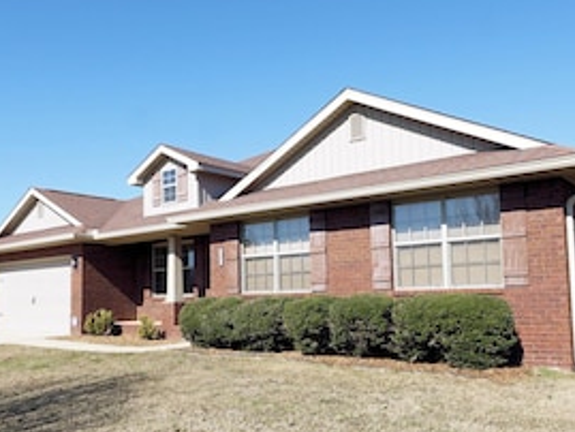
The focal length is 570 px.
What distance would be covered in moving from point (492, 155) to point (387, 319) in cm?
367

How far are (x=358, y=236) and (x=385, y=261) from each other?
0.87m

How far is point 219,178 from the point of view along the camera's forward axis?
1767 cm

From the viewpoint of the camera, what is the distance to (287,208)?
41.5 feet

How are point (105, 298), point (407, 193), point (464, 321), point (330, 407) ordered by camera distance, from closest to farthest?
point (330, 407)
point (464, 321)
point (407, 193)
point (105, 298)

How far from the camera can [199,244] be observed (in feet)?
54.7

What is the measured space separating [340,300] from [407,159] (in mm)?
3488

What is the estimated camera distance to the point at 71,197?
21015mm

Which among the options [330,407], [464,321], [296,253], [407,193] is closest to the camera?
[330,407]

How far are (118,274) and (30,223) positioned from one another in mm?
4538

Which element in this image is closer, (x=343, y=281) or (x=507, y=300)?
(x=507, y=300)

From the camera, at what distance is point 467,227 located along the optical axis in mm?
10675

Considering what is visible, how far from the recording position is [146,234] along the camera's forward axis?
54.8 ft

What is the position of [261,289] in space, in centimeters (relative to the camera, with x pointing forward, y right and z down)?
(1355, -61, 180)

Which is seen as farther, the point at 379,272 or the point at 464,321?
the point at 379,272

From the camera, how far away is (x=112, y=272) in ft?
61.5

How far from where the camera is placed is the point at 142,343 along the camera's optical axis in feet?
50.6

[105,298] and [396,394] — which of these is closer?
[396,394]

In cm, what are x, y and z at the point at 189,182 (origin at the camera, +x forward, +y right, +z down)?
(1728, -294, -93)

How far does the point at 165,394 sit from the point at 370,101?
7.76m

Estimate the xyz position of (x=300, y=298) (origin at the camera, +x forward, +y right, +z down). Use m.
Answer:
(12.25, 0.28, 1.81)

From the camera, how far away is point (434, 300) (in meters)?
9.86

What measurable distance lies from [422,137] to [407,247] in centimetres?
251
